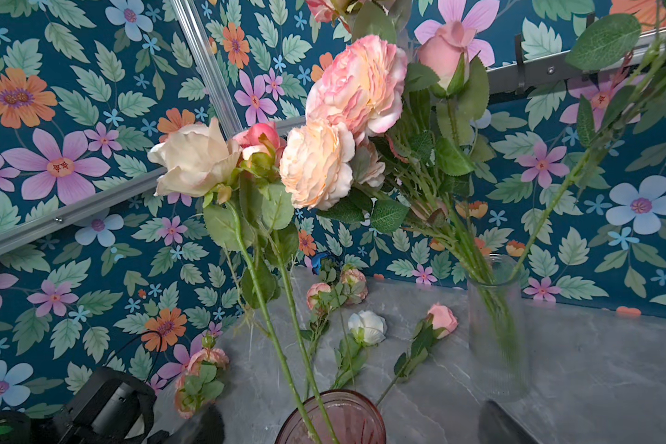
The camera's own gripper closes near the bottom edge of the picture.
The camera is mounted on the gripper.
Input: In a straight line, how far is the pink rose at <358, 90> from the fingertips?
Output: 209mm
